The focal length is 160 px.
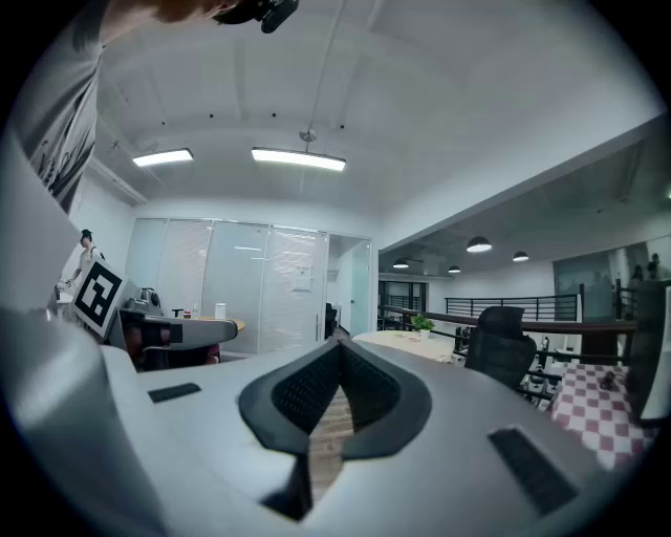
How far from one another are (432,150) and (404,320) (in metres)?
2.683

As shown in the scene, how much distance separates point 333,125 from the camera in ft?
6.575

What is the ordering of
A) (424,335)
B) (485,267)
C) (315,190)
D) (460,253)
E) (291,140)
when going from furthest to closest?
(460,253), (485,267), (315,190), (291,140), (424,335)

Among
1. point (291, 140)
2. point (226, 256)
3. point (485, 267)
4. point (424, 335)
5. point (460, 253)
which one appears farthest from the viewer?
point (460, 253)

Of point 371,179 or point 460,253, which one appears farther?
point 460,253

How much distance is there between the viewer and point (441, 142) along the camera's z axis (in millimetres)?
1607

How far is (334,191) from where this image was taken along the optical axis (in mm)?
3187

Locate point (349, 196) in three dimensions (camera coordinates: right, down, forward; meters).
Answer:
(0.206, -1.488, 3.258)

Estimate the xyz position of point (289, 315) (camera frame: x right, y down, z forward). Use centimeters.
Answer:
(-87.8, 87.5, 262.0)

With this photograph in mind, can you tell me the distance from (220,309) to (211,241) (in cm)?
143.5

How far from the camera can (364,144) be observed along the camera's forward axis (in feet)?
7.663

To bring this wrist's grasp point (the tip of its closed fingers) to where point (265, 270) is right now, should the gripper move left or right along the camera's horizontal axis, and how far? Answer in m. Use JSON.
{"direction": "left", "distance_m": 1.299}

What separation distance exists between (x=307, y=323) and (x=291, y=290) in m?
0.657

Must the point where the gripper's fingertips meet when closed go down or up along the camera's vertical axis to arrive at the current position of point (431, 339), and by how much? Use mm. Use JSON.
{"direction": "down", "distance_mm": 758}

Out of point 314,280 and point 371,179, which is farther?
point 371,179

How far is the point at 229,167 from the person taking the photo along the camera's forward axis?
8.616 feet

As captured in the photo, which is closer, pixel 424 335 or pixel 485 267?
pixel 424 335

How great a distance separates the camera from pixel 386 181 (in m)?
3.110

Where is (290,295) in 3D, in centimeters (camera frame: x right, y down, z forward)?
(-86.5, 53.0, 267.9)

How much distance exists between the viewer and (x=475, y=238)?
259.9 centimetres

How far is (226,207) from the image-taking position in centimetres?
259.7

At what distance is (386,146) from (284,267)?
283.2 centimetres

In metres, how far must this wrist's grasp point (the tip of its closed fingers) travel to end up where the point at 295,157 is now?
2.216

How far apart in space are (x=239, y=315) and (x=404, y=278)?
22.196ft

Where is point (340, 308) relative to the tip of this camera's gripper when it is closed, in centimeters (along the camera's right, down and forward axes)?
(1.0, 149.5, 535.6)

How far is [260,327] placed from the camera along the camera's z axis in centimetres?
245.0

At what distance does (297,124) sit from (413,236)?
253.0 cm
